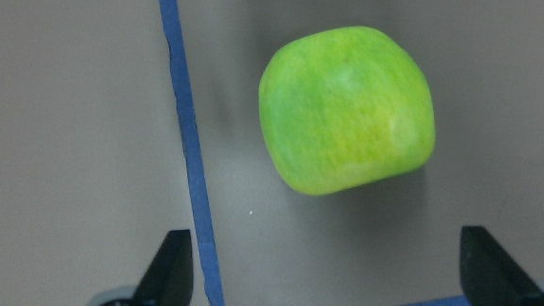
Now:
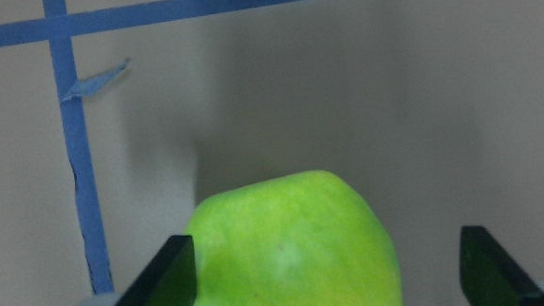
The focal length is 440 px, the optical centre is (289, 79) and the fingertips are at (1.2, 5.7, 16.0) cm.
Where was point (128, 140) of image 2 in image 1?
[211, 19]
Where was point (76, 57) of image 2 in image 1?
out of view
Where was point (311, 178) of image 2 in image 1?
[364, 27]
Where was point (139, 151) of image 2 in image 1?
[219, 28]
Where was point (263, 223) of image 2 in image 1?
[331, 48]
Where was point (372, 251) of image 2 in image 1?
[412, 71]
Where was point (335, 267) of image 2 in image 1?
[387, 75]
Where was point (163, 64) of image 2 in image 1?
out of view
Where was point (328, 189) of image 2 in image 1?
[377, 33]
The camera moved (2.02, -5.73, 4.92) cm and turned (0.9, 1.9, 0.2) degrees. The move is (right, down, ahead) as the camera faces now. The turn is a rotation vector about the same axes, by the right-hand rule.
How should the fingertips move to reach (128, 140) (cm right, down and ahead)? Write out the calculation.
Same point in image 1: (211, 19)
Lens distortion: small
Without the rotation = (211, 19) rotated by (-0.9, -1.9, -0.2) degrees = (196, 26)
Parallax in y = 26 - 140 = -114 px
Pixels from centre = 26 - 79 = -53 px
Depth = (focal length * move down - pixels from centre * move ahead) / parallax = (440 * (-5.73) - (-53) * 4.92) / (-114) = (-2521.2 - (-260.76)) / (-114) = -2260.44 / (-114) = 19.8 cm
Right of the camera = (x - centre x) * depth / focal length = (128 - 289) * 19.8 / 440 = -7.2 cm
Down from the camera = (y - centre y) * depth / focal length = (140 - 79) * 19.8 / 440 = 2.7 cm
Offset = (right, down, depth) - fingertips = (-7.2, 2.7, 19.8) - (1.2, 5.7, 16.0) = (-8.4, -3.0, 3.8) cm
Would closing now pinch that exact spot? no
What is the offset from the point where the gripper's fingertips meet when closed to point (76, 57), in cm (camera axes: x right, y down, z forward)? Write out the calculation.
Same point in image 1: out of view, so can't triangulate
Depth ≈ 19.7 cm
Right of the camera = (x - centre x) * depth / focal length = (76 - 289) * 19.7 / 440 = -9.5 cm
Down from the camera = (y - centre y) * depth / focal length = (57 - 79) * 19.7 / 440 = -1.0 cm
Offset = (right, down, depth) - fingertips = (-9.5, -1.0, 19.7) - (1.2, 5.7, 16.0) = (-10.7, -6.7, 3.7) cm
Would closing now pinch that exact spot? no
